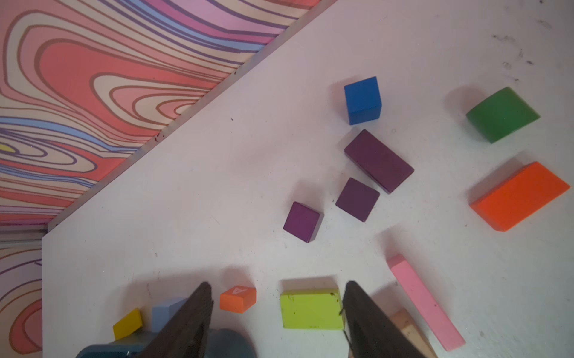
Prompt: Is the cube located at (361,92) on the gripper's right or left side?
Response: right

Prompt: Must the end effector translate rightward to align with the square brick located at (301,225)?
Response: yes

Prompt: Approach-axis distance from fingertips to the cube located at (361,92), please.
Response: roughly 15 cm

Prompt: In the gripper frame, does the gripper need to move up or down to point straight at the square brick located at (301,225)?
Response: down

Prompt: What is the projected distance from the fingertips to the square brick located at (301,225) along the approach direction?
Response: roughly 10 cm

